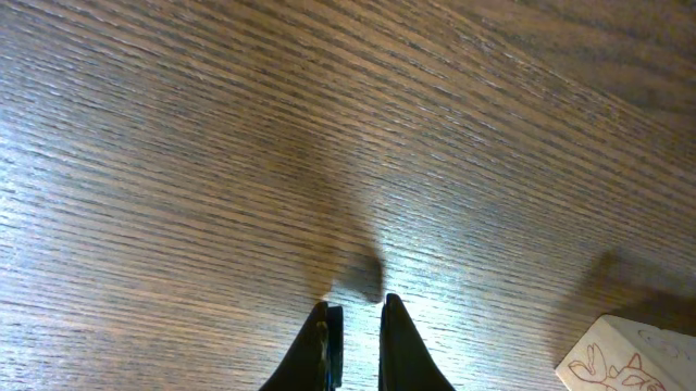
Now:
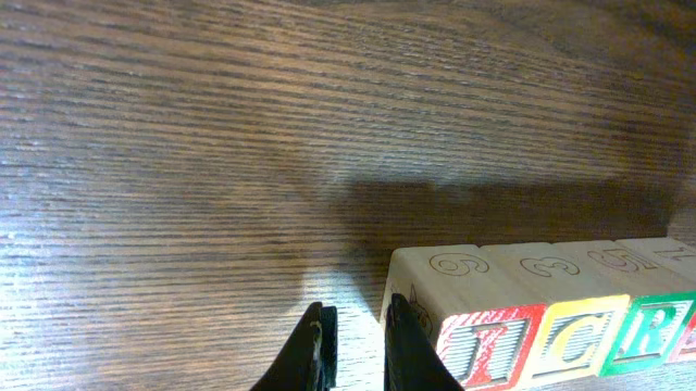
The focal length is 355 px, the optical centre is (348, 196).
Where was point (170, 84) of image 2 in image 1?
[508, 140]
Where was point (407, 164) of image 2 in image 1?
[630, 243]
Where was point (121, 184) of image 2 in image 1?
[430, 208]
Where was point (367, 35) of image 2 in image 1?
[660, 137]
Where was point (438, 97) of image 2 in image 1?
[682, 197]
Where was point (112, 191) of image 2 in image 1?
[421, 212]
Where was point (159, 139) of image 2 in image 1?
[476, 180]
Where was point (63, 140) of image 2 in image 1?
[413, 164]
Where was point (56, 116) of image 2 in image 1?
[419, 145]
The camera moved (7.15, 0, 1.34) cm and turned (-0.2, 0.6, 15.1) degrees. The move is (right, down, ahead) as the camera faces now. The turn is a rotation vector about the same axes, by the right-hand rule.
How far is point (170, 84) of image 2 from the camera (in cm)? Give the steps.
In image 1: (508, 140)
Lens distortion: small
Without the rotation = (508, 140) rotated by (0.2, -0.6, -15.1) degrees = (484, 100)
Shift in x = 484 - 170 = 314 px
Pixels from centre = 484 - 348 = 136 px
Depth = (focal length × move right - pixels from centre × move ahead) / shift = (355 × 7.15 - 136 × 1.34) / 314 = (2538.25 - 182.24) / 314 = 2356.01 / 314 = 7.5 cm
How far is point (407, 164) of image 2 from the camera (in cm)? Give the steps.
In image 1: (630, 243)
Lens distortion: small
Without the rotation = (630, 243) rotated by (0.2, -0.6, -15.1) degrees = (626, 167)
Shift in x = 626 - 407 = 219 px
Pixels from centre = 626 - 348 = 278 px
Depth = (focal length × move right - pixels from centre × move ahead) / shift = (355 × 7.15 - 278 × 1.34) / 219 = (2538.25 - 372.52) / 219 = 2165.73 / 219 = 9.9 cm
